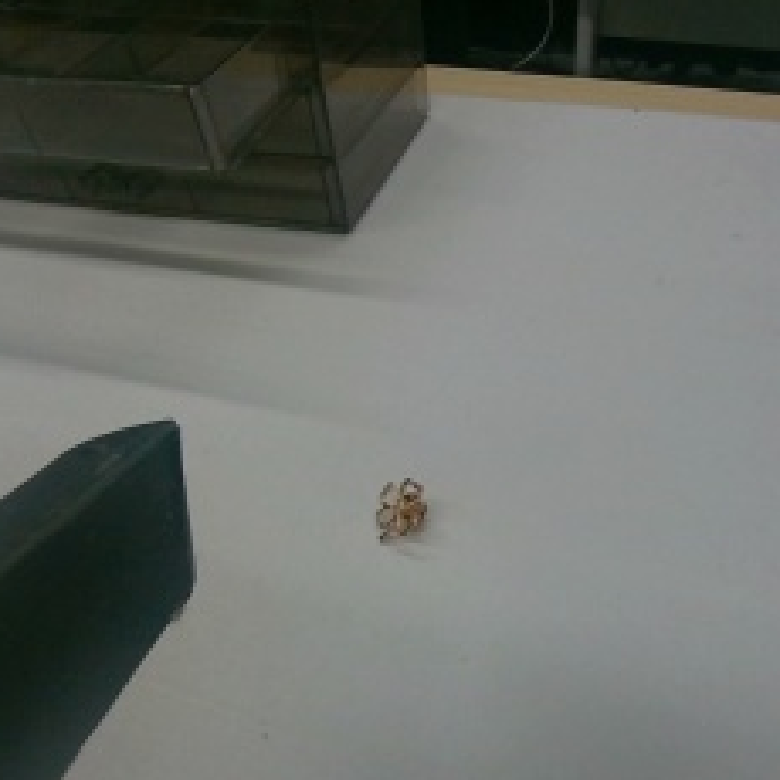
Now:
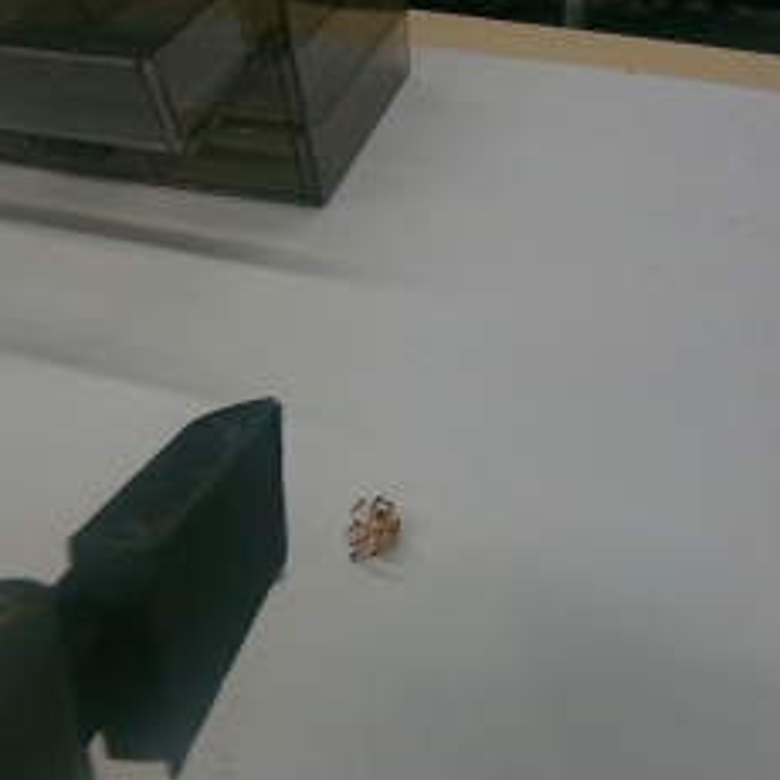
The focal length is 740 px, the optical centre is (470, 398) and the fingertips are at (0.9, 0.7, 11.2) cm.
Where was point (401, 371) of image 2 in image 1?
[425, 373]
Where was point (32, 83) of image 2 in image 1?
[90, 113]
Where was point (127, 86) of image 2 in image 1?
[175, 112]
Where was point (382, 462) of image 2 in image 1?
[408, 454]
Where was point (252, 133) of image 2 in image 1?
[285, 165]
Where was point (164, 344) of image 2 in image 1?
[201, 355]
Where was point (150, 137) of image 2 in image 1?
[195, 159]
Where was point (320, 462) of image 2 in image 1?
[350, 455]
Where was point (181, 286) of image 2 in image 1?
[217, 305]
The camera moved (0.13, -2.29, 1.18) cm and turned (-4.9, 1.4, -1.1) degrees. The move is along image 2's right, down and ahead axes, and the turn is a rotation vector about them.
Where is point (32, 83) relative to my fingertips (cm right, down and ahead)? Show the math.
In image 1: (90, 113)
Lens distortion: small
Without the rotation = (90, 113) rotated by (4.9, -1.4, 1.1) degrees = (58, 25)
Parallax in y = 25 - 83 = -58 px
Pixels from centre = 25 - 398 = -373 px
Depth = (focal length * move down - pixels from centre * move ahead) / parallax = (740 * (-2.29) - (-373) * 1.18) / (-58) = (-1694.6 - (-440.14)) / (-58) = -1254.46 / (-58) = 21.6 cm
Right of the camera: about -12.9 cm
Down from the camera: about -9.3 cm
From the fingertips = (right, down, depth) - fingertips = (-12.9, -9.3, 21.6) - (0.9, 0.7, 11.2) = (-13.8, -10.0, 10.4) cm
Is that point where the fingertips would close? no
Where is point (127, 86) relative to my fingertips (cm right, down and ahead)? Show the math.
In image 1: (175, 112)
Lens distortion: small
Without the rotation = (175, 112) rotated by (4.9, -1.4, 1.1) degrees = (148, 27)
Parallax in y = 27 - 86 = -59 px
Pixels from centre = 27 - 398 = -371 px
Depth = (focal length * move down - pixels from centre * move ahead) / parallax = (740 * (-2.29) - (-371) * 1.18) / (-59) = (-1694.6 - (-437.78)) / (-59) = -1256.82 / (-59) = 21.3 cm
Right of the camera = (x - centre x) * depth / focal length = (127 - 470) * 21.3 / 740 = -9.9 cm
Down from the camera = (y - centre y) * depth / focal length = (86 - 398) * 21.3 / 740 = -9.0 cm
From the fingertips = (right, down, depth) - fingertips = (-9.9, -9.0, 21.3) - (0.9, 0.7, 11.2) = (-10.8, -9.7, 10.1) cm
Is that point where the fingertips would close? no
